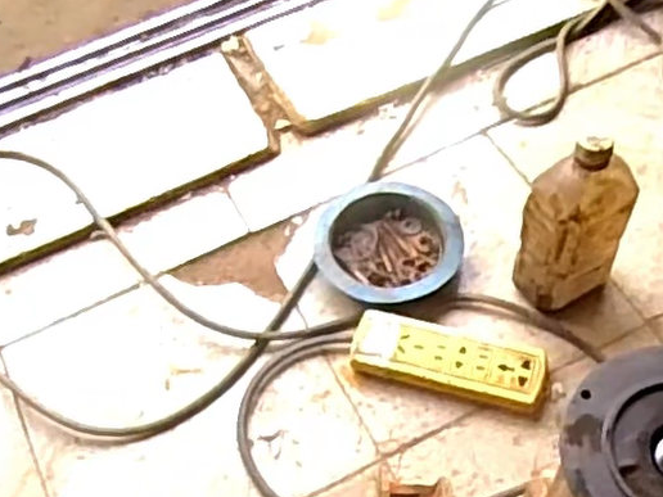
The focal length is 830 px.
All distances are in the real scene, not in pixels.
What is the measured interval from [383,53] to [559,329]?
44.4 centimetres

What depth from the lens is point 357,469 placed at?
2.541ft

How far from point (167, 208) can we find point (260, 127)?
0.156 metres

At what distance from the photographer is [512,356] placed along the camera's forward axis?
80.2 cm

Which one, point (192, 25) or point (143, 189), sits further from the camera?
point (192, 25)

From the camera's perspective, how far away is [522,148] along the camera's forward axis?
99.0cm

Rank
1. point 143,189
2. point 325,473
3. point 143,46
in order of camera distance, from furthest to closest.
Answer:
point 143,46
point 143,189
point 325,473

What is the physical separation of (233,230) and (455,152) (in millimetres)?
279

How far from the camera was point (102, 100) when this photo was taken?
1070 millimetres

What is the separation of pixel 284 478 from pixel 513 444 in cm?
21.9

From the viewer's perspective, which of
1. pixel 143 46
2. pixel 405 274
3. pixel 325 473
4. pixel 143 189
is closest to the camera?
pixel 325 473

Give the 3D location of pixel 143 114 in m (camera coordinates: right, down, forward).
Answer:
(-0.237, -0.167, 1.054)

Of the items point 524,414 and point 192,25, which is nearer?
point 524,414

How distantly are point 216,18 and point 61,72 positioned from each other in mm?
215

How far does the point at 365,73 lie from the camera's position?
41.99 inches

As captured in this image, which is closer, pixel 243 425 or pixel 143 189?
pixel 243 425

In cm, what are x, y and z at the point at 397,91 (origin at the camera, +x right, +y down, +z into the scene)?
(8.2, -19.3, 104.9)

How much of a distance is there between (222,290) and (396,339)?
0.664 ft

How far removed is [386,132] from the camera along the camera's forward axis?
1019mm

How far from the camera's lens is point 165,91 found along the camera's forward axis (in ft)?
3.522

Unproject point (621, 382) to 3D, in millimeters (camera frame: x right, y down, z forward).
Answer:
(188, 87, 536)

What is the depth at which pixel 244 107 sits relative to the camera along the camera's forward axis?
104.8cm

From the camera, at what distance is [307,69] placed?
1073 millimetres
